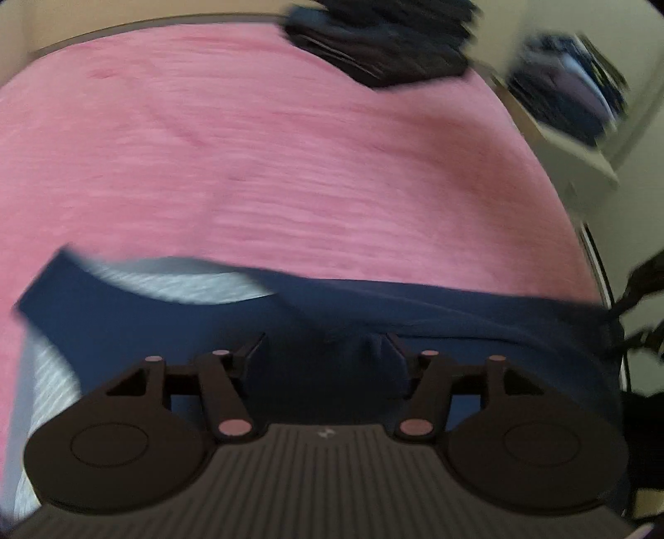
(1) Tell me how far into the scene the surface at (422, 155) sits, measured from the camera.
Solution: 36.5 cm
(2) Checking: how far is the surface at (242, 75) from my camera right now?
Solution: 40.1 cm
(3) The surface at (366, 151) and the surface at (257, 221): which of them is farther from the lens?
Solution: the surface at (366, 151)
(4) Does the surface at (402, 286) appear deeper in the image than the surface at (492, 406)? Answer yes or no.
Solution: yes
(5) How much distance separates the camera from the surface at (186, 29)?
Solution: 50.7 cm
(6) Work out how far the surface at (366, 151) is from the surface at (257, 221).
Solution: 16.5 cm
